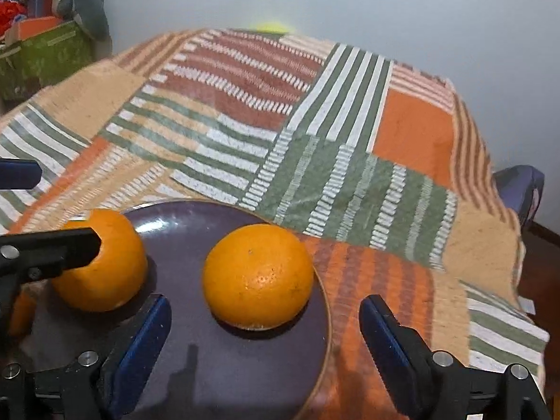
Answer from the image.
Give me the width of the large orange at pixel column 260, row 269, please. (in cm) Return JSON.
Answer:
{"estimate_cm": 6.2}
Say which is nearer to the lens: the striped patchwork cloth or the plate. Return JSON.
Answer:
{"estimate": "plate"}
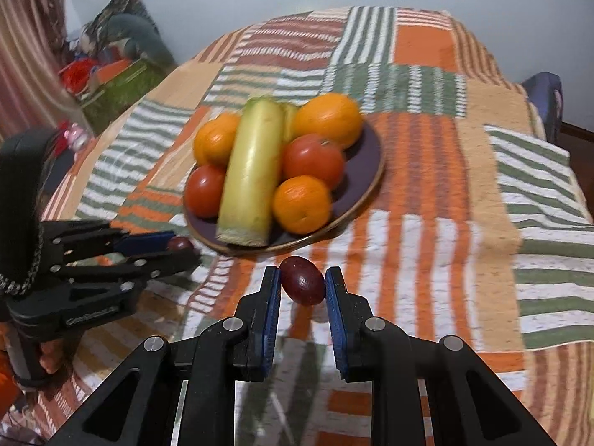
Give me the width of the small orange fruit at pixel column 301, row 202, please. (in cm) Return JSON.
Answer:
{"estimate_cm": 3.8}
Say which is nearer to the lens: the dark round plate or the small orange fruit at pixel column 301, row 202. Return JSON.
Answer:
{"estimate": "small orange fruit"}
